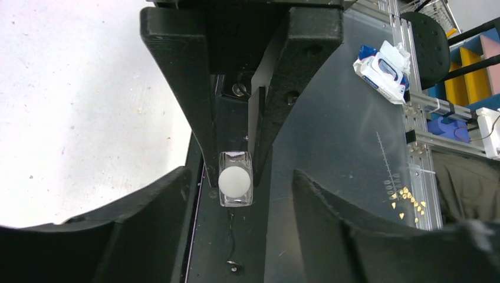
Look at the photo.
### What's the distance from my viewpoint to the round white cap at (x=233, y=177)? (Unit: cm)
The camera is 12 cm from the round white cap at (x=233, y=177).

